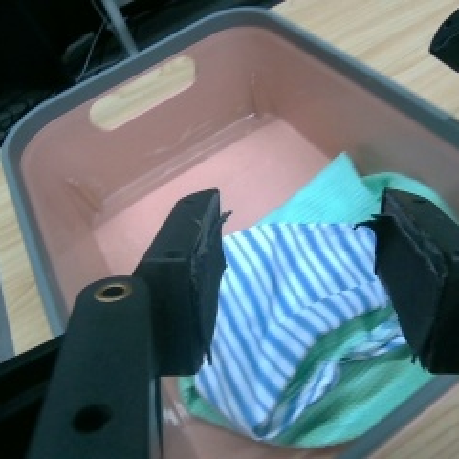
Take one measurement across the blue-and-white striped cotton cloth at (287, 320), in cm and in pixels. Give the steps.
Actual span ≈ 9.7 cm
Opposite edges: (261, 226), (311, 403)
Span in pixels = √((311 − 261)² + (403 − 226)²) = 184 px
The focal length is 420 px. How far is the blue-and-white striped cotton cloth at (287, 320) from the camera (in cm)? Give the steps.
Depth = focal length × actual span ÷ span in pixels = 420 × 9.7 ÷ 184 = 22.1 cm
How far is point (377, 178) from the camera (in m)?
0.249
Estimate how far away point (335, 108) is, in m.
0.265
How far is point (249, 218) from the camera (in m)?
0.290
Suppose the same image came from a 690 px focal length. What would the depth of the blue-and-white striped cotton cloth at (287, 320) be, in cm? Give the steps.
Depth = focal length × actual span ÷ span in pixels = 690 × 9.7 ÷ 184 = 36.4 cm
